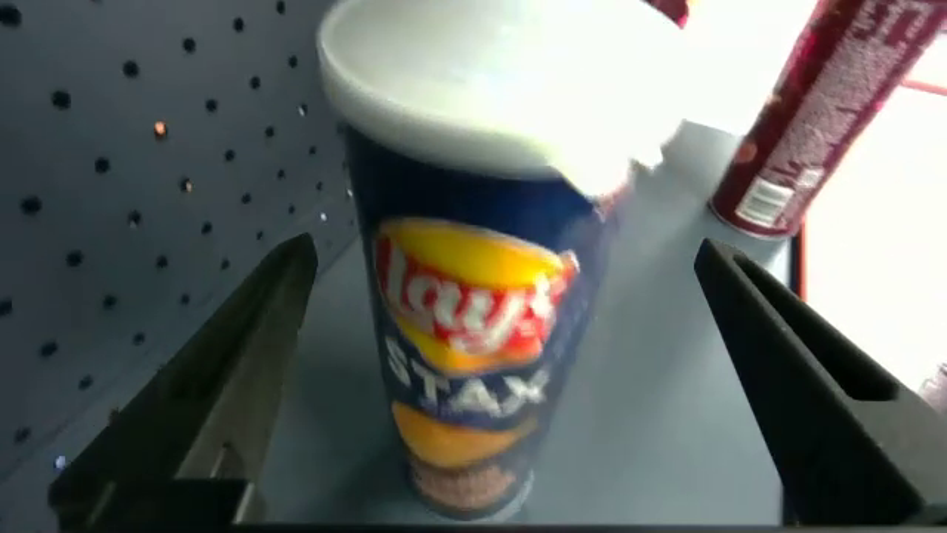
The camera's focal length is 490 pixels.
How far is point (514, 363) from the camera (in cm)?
11.7
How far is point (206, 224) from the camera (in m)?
0.250
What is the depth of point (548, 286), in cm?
10.0
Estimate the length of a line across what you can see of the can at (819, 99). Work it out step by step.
Physical size ≈ 5.7 cm
Endpoints: (783, 73), (861, 129)
Size in the image = √((861 − 783)² + (129 − 73)²) = 96 px
